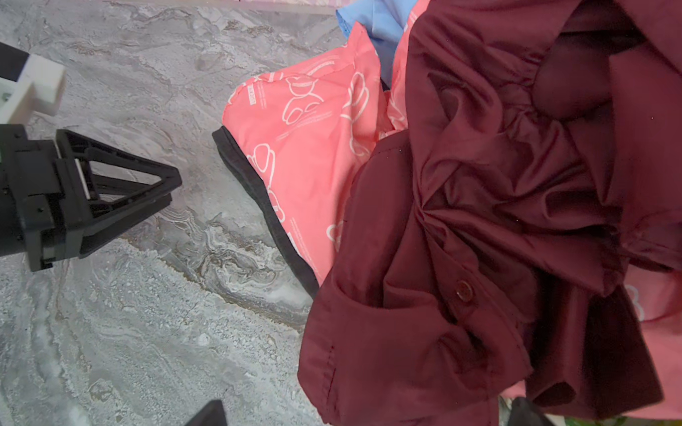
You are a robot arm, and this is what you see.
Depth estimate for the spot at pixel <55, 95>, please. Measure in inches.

10.6 inches

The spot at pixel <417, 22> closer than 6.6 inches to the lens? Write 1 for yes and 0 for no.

0

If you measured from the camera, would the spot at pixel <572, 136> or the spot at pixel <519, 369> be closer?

the spot at pixel <519, 369>

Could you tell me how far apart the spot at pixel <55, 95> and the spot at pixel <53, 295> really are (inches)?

7.3 inches

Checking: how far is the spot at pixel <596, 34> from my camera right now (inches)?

6.9 inches

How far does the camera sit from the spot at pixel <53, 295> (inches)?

13.5 inches

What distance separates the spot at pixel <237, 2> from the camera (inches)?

19.9 inches

